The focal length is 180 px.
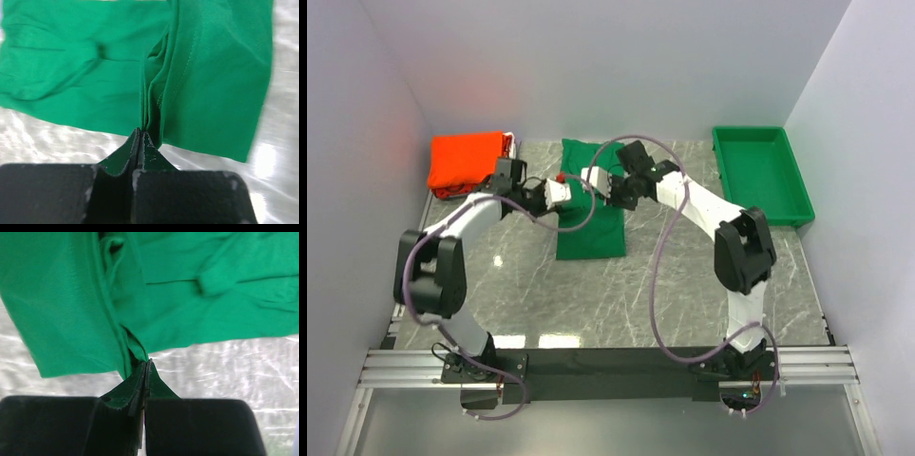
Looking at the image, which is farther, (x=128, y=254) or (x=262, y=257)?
(x=262, y=257)

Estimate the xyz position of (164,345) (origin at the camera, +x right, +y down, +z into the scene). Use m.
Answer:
(0.016, 0.004, 0.259)

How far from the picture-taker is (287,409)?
1.239 ft

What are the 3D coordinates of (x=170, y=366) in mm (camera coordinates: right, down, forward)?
(26, 34, 275)

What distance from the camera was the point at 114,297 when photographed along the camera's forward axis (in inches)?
8.63

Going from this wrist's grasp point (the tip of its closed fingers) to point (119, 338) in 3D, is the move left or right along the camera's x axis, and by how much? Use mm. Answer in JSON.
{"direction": "left", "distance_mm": 33}

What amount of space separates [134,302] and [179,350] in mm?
98

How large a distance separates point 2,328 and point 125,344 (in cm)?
13.9

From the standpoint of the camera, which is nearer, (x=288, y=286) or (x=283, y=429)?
(x=288, y=286)

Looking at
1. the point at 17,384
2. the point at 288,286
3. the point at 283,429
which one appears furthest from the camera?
the point at 283,429

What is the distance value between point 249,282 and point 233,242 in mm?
62

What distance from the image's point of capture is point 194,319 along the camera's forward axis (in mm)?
260

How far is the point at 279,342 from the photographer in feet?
1.060

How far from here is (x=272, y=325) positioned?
30.0 centimetres

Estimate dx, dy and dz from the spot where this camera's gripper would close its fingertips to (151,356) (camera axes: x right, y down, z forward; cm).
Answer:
(0.2, 0.1, 11.3)

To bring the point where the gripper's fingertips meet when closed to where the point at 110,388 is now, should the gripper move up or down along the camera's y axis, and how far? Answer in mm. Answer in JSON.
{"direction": "down", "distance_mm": 45}

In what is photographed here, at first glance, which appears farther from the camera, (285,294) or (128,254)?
(285,294)

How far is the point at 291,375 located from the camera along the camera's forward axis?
355mm

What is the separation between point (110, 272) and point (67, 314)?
0.066 metres

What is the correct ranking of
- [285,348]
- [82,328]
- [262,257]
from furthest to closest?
[285,348]
[262,257]
[82,328]

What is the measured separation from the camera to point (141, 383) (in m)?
0.100

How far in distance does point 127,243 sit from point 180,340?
139 millimetres

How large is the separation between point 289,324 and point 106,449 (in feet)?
1.191

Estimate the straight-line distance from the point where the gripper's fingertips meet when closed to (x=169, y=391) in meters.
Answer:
0.063

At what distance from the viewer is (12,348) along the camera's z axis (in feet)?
0.695

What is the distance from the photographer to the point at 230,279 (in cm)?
23.6

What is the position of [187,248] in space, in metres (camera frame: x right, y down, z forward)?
(0.043, -0.116, 0.226)
